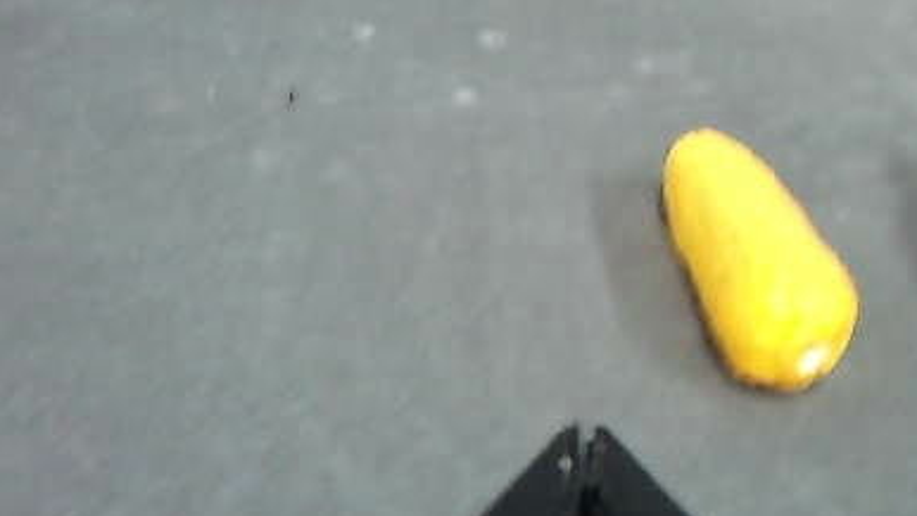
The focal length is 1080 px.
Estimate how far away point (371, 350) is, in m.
0.335
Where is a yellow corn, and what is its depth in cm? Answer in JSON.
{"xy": [780, 298], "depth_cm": 32.9}
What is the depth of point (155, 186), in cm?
40.0
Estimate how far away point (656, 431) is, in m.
0.321
